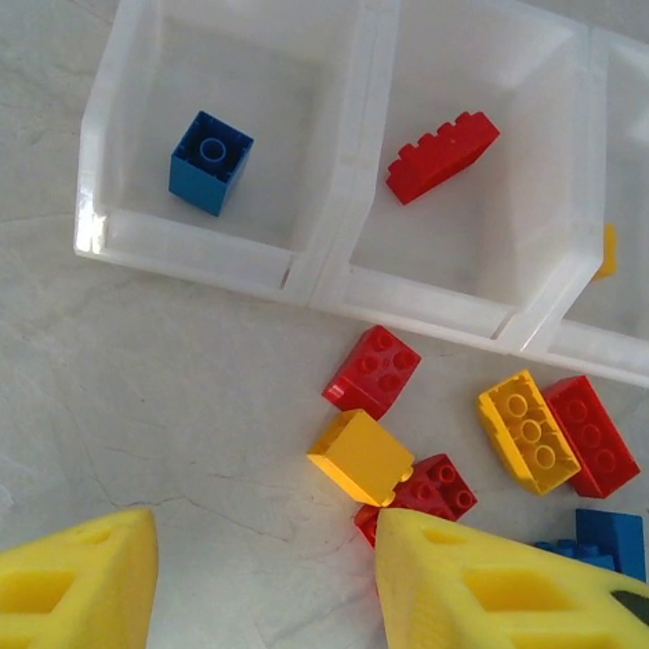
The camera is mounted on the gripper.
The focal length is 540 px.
Does a band rising from the image's bottom edge touch the blue lego @ (x=210, y=155) before it touches the yellow lego @ (x=358, y=454)? no
If you stuck a marker halfway between the yellow lego @ (x=358, y=454) and the blue lego @ (x=210, y=155), which side of the marker would the yellow lego @ (x=358, y=454) be on, left or right? right
In the camera image, which way should you not move to go from the yellow lego @ (x=358, y=454) toward the blue lego @ (x=210, y=155), right or left? right
Looking from the bottom of the picture upward, is the yellow lego @ (x=358, y=454) seen later than the blue lego @ (x=210, y=155)? no
